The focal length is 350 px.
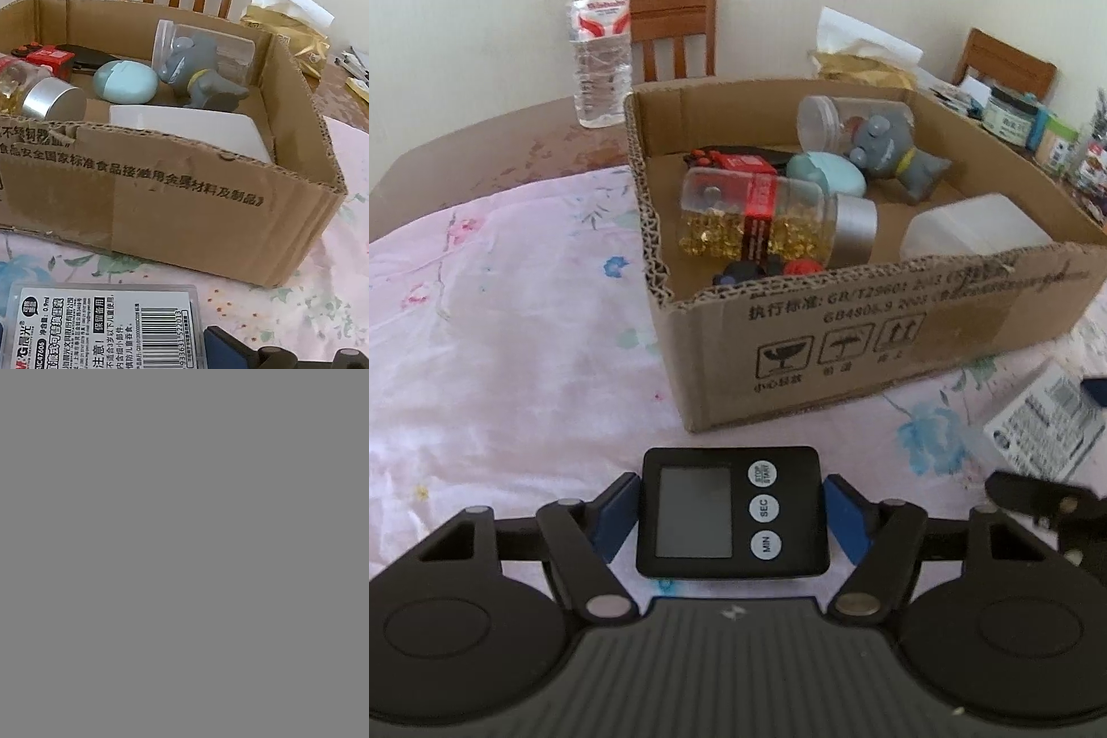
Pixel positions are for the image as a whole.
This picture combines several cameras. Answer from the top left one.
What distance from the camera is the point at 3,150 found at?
0.459 feet

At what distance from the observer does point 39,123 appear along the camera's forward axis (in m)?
0.132

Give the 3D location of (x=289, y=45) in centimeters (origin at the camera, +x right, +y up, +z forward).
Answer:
(15.1, 19.3, 45.6)

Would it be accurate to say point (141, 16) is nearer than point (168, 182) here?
No

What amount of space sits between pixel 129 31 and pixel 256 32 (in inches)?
4.87

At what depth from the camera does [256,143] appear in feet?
0.623

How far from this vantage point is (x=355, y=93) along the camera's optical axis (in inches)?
19.19

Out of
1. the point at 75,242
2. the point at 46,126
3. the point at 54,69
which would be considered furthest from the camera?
the point at 54,69

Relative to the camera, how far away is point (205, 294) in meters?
0.179

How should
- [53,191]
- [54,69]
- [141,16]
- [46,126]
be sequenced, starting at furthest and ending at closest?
[141,16], [54,69], [53,191], [46,126]

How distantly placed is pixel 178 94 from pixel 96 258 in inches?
6.12

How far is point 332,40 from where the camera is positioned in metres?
1.188

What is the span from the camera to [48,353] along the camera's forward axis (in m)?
0.117

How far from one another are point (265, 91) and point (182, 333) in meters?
0.262

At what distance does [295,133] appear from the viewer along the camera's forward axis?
22.4cm

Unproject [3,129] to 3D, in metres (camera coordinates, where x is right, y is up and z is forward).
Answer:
(-0.073, 0.025, 0.133)

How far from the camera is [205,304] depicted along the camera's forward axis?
6.89 inches

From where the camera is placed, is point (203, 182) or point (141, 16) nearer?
point (203, 182)

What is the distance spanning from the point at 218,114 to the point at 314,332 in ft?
0.430

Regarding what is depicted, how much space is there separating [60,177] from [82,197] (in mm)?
13

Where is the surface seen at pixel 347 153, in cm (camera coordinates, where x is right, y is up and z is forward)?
(16.3, 3.5, 33.0)

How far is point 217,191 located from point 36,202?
0.276ft
